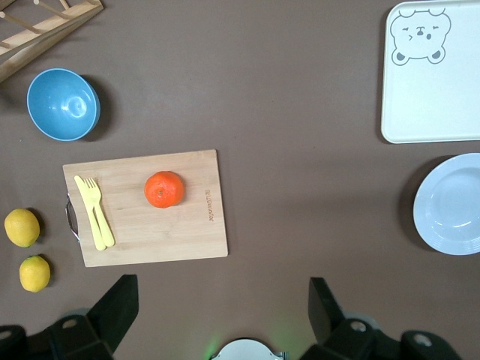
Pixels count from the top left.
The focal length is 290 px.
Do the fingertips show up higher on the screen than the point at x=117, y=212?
No.
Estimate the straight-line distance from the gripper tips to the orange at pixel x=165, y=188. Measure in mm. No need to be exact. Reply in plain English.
424 millimeters, roughly.
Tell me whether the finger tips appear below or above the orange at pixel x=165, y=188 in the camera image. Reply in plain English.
The finger tips appear below the orange at pixel x=165, y=188 in the camera image.
